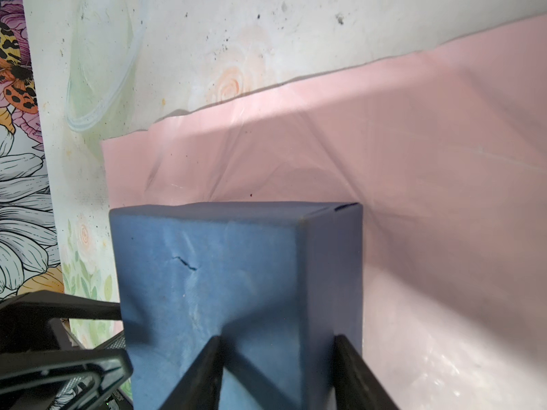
(1) closer to camera: the spot at column 291, row 329 or the spot at column 85, row 97?
Solution: the spot at column 291, row 329
(2) camera to the spot at column 302, row 351 distance pls
In centimetres, please.
Solution: 6.8 centimeters
(3) How far does the camera sit from the spot at column 218, row 190? In centimetres, please.
Solution: 19.1 centimeters
